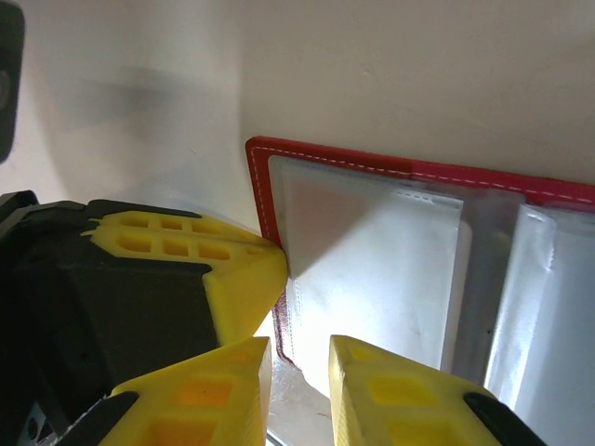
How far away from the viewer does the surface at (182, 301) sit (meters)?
0.101m.
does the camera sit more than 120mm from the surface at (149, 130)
Yes.
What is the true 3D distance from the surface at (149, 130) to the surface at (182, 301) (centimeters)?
9.4cm.
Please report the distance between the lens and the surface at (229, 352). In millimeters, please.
79mm.
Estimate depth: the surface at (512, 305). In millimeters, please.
81mm.
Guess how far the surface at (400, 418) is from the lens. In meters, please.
0.057m.
